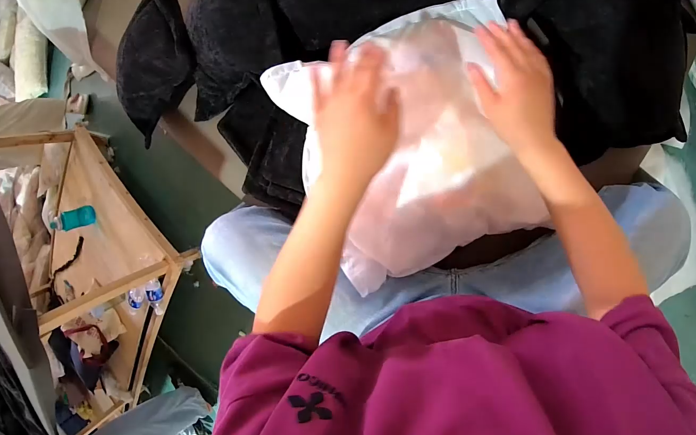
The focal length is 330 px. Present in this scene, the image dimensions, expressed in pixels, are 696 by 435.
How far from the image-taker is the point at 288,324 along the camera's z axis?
0.337 m

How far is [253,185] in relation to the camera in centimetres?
57.9

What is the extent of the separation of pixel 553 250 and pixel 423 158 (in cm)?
26.0

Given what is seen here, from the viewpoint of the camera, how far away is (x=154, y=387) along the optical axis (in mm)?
1439

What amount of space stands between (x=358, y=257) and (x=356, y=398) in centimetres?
23.9

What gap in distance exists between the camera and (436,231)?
435mm

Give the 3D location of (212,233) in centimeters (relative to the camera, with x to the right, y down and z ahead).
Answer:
(-23.4, 2.4, 52.9)

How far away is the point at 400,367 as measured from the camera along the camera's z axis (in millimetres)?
318

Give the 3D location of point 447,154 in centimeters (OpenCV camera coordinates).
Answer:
(11.9, -7.8, 37.7)

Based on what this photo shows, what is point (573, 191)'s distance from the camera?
294 millimetres

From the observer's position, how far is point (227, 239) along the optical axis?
1.664ft

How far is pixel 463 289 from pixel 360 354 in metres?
0.212

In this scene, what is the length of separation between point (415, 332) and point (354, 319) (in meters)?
0.117

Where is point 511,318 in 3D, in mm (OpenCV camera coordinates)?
(207, 127, 364)

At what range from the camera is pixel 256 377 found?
279 mm

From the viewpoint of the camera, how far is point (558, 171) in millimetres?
297

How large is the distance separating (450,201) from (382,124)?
0.151 meters
